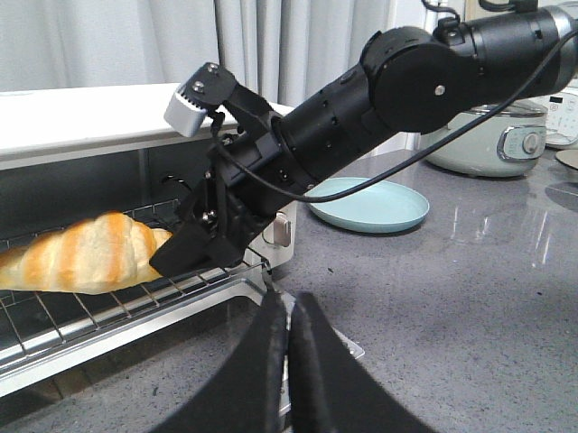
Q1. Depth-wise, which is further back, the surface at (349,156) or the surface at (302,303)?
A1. The surface at (349,156)

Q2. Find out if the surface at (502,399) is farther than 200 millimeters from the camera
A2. Yes

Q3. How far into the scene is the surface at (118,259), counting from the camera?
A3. 341 millimeters

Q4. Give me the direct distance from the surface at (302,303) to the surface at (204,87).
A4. 211 millimeters

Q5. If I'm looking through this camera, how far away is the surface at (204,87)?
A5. 284 millimeters

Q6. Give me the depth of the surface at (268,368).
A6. 77 millimeters

